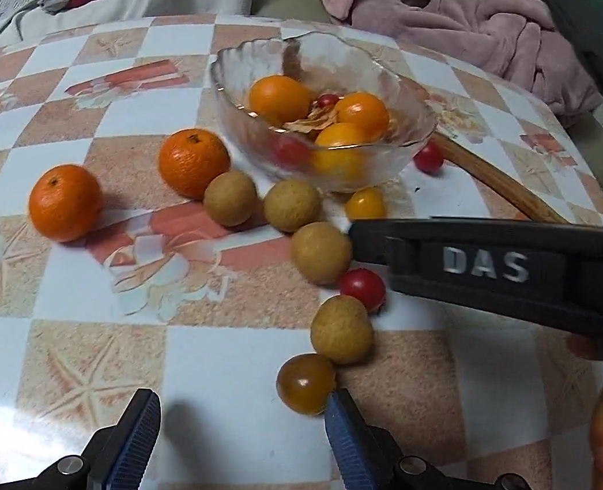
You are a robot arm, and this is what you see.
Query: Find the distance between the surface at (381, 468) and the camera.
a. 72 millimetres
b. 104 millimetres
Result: a
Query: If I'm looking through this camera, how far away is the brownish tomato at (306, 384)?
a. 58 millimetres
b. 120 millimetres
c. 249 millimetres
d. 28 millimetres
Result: b
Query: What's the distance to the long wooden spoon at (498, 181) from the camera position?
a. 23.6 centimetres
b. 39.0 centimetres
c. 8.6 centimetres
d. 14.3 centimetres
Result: a
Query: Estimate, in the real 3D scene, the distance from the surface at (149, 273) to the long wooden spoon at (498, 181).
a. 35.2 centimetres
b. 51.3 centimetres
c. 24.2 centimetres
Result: c
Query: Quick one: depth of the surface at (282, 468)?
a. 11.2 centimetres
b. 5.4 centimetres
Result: a
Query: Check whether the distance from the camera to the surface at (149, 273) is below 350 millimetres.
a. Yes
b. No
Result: a
